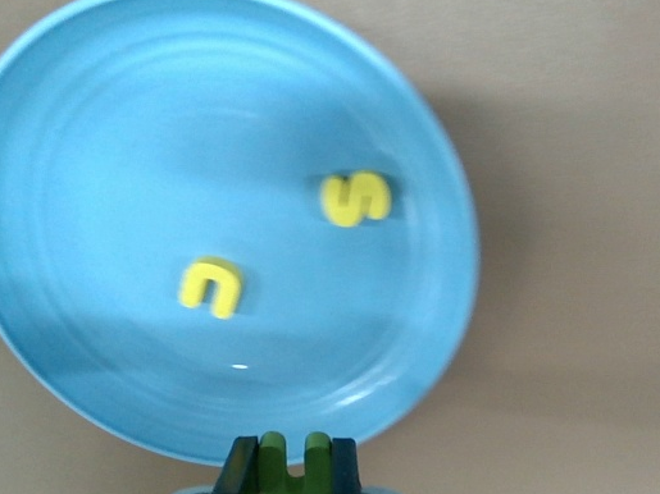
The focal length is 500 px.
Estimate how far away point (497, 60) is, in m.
0.172
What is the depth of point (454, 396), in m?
0.235
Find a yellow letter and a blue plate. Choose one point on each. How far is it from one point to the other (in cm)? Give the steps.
Yellow letter: pixel (208, 269), depth ≈ 20.4 cm
Blue plate: pixel (164, 126), depth ≈ 18.5 cm
Offset in the image plane ≈ 5.5 cm
Depth offset = 20.4 − 18.5 = 1.9 cm
Distance = √(offset in the image plane² + depth offset²) = √(5.5² + 1.9²) = 5.8 cm
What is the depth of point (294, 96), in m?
0.177
